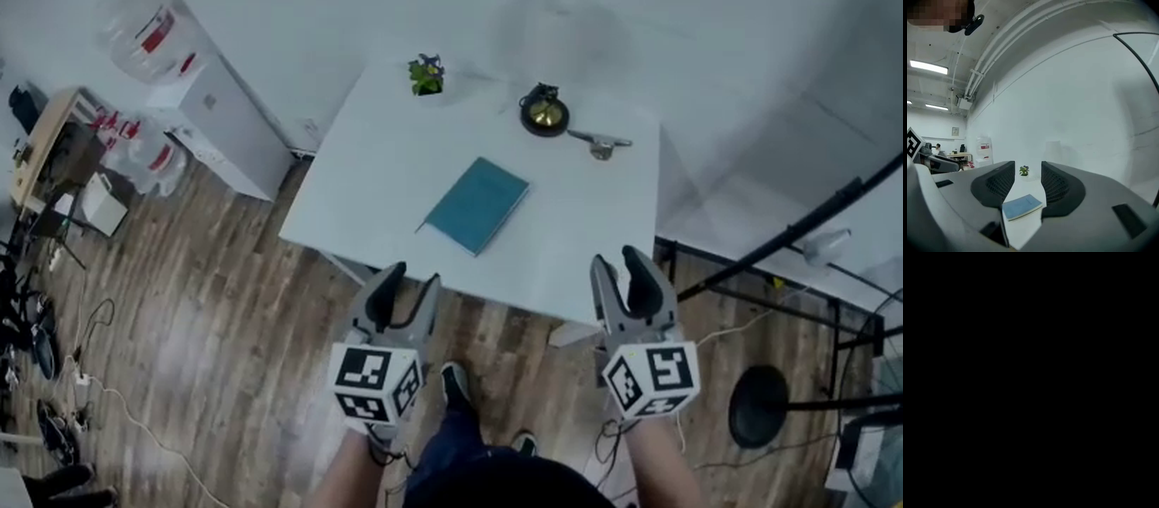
the surface at (978, 101) z-depth - 2.53 m
the surface at (998, 107)/the surface at (1029, 189) farther from lens - the surface at (998, 107)
the surface at (997, 96) camera range - 1.51 m
d_depth(the surface at (974, 124), the surface at (1090, 78)) - 2.01 m
range the surface at (1029, 189) to the surface at (997, 96) - 1.75 m
the surface at (986, 84) camera distance - 2.21 m
